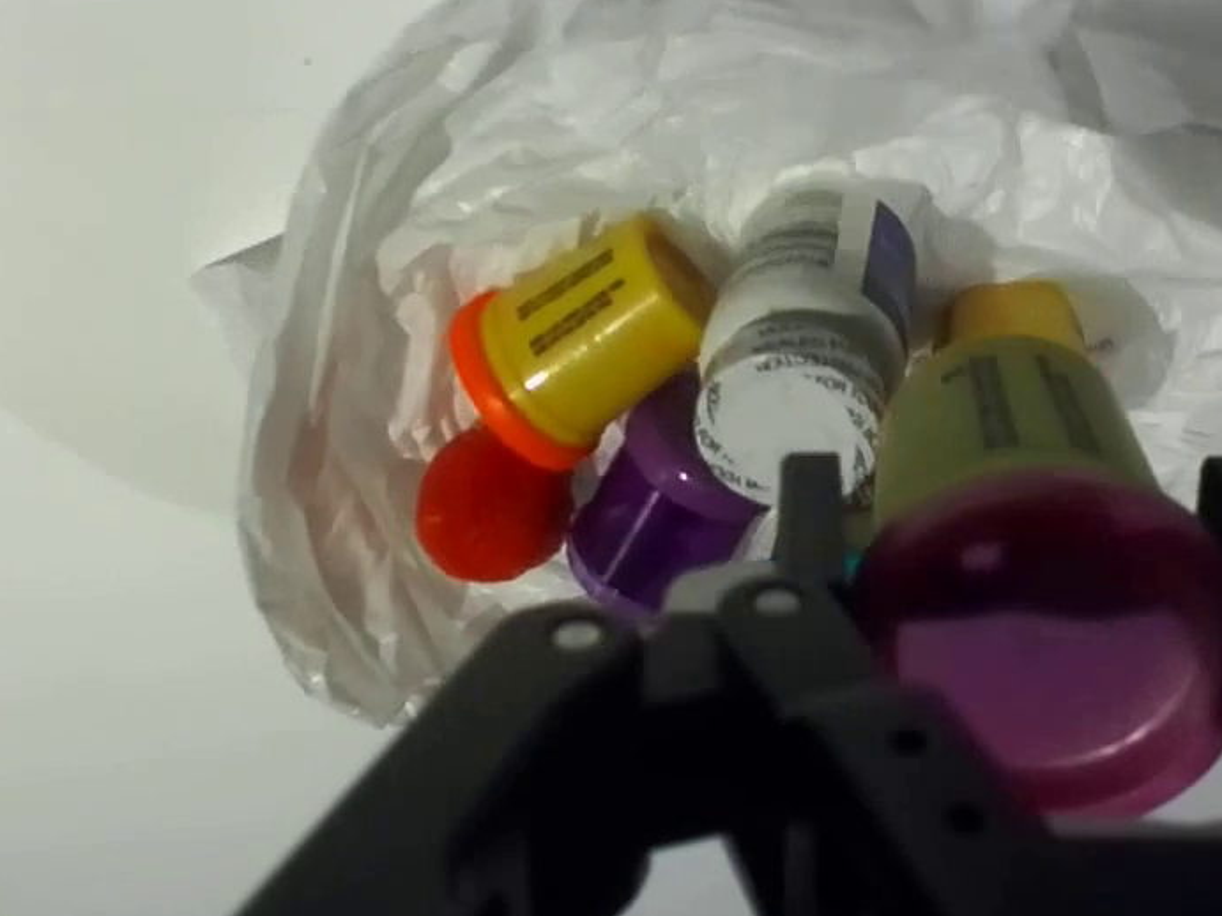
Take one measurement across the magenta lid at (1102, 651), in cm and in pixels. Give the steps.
Actual size ≈ 4.3 cm
Edges: (945, 496), (1214, 762)
Apparent size = sqrt((1214 - 945)^2 + (762 - 496)^2) = 378 px
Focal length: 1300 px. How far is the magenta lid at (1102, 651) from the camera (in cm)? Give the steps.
Depth = focal length * actual size / apparent size = 1300 * 4.3 / 378 = 14.8 cm
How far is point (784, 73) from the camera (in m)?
0.289
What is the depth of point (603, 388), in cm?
32.3
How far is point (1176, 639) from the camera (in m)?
0.145
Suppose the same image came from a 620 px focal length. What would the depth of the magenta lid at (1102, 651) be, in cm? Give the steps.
Depth = focal length * actual size / apparent size = 620 * 4.3 / 378 = 7.1 cm
